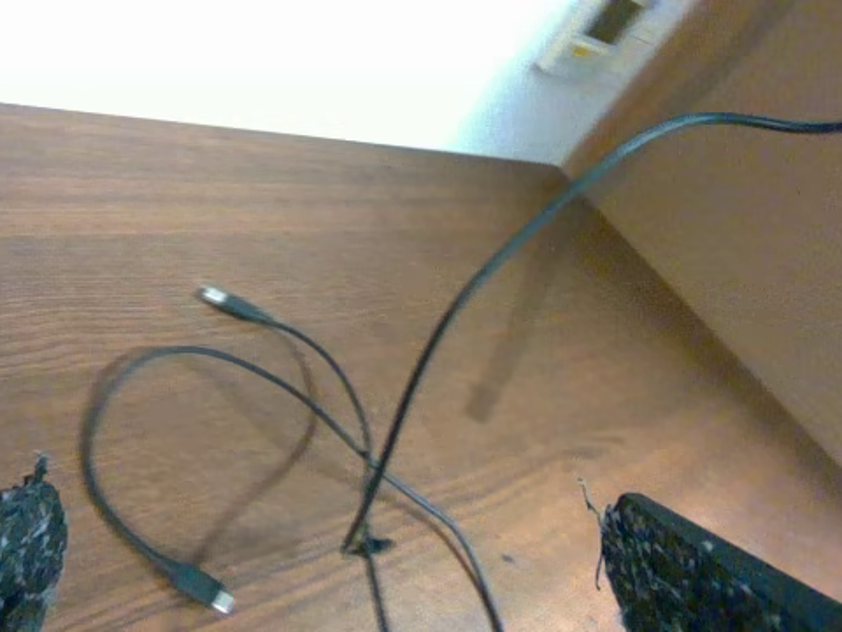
Sideways adjustment for the small connector @ [195, 581]? -> Left by 0.074 m
tcp to the small connector @ [195, 581] along the approach axis, how far -> 0.123 m
